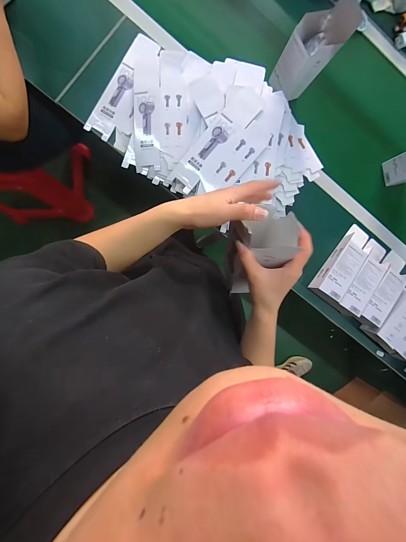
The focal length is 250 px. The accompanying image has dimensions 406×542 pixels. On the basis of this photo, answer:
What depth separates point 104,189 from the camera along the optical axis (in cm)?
142.2

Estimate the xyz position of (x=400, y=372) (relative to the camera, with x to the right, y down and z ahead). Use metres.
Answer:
(0.666, 0.341, 0.852)

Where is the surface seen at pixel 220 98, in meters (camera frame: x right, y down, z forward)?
(0.042, -0.419, 0.615)

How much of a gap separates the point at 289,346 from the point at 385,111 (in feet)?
4.651

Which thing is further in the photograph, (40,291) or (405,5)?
(405,5)

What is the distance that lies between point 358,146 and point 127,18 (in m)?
0.813

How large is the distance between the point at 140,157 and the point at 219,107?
22.9cm

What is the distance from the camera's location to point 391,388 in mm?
1471

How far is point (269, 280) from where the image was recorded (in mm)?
402

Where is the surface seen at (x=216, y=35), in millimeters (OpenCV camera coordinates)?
(49, -832, 896)

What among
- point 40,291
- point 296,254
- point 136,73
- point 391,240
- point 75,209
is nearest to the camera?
point 40,291

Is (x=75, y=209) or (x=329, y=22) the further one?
(x=75, y=209)

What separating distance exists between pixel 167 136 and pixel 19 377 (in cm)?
64.1

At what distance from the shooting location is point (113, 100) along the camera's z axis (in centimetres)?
65.7

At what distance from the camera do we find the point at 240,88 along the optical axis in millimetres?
612

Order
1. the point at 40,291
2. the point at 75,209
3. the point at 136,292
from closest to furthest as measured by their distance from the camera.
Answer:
1. the point at 40,291
2. the point at 136,292
3. the point at 75,209

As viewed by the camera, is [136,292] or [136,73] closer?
[136,292]

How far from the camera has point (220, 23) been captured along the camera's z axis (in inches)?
34.11

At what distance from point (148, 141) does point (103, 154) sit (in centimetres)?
82.8

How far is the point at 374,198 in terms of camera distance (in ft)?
3.000

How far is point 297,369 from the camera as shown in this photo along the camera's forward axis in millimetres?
1488

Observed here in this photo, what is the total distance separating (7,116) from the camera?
0.540 metres

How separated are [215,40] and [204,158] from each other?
2.049 feet
